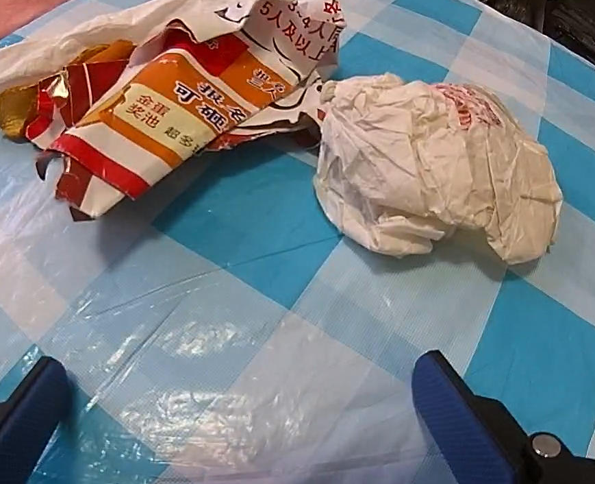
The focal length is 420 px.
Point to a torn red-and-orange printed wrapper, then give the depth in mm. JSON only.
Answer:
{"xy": [159, 113], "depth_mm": 131}

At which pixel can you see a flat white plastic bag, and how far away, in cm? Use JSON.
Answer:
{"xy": [105, 38], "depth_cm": 17.5}

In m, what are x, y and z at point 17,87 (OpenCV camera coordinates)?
(-0.126, -0.072, 0.152)

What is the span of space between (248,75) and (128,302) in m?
0.103

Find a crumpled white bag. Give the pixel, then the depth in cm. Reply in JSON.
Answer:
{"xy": [433, 175], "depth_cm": 11.6}

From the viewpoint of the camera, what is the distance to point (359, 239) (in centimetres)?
13.6

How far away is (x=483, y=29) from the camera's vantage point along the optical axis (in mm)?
252

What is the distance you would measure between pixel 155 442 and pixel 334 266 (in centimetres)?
7.9

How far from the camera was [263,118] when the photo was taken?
0.522ft

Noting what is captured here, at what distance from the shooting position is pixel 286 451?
106mm

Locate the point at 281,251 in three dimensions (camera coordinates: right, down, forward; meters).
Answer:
(-0.005, 0.003, 0.141)

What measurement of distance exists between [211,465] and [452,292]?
0.094 metres

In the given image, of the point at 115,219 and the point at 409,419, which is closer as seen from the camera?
the point at 409,419

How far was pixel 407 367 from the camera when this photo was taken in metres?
0.122

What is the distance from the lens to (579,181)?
0.578ft

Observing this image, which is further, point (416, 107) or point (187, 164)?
point (187, 164)

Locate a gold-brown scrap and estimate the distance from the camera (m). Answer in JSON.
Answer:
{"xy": [12, 110], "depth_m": 0.150}

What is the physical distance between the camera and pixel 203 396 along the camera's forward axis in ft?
0.367

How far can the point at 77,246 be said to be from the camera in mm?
135

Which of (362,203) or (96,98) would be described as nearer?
(362,203)

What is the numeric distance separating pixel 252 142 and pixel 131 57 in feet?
0.227
